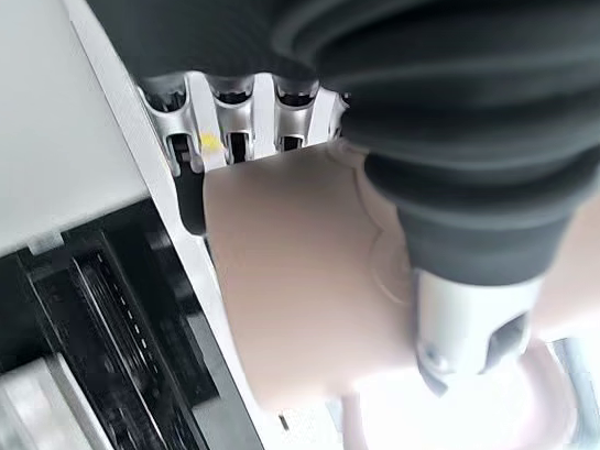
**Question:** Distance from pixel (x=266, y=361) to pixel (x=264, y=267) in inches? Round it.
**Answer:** 1 inch

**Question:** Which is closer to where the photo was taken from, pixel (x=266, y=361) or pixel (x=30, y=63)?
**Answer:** Pixel (x=266, y=361)

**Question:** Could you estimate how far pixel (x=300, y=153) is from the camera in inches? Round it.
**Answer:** 4 inches

